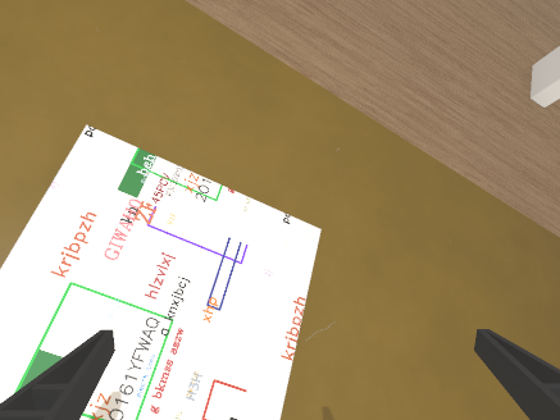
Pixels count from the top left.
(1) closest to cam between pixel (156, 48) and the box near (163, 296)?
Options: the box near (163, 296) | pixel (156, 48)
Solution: the box near (163, 296)
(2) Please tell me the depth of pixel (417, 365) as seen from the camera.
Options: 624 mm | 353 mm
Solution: 353 mm
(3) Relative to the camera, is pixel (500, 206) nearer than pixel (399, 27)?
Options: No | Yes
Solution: Yes
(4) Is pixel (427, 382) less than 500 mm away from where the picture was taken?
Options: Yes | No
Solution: Yes
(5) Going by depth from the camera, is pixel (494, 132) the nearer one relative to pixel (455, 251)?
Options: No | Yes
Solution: No
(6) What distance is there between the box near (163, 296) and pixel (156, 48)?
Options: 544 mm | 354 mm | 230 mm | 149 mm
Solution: 230 mm
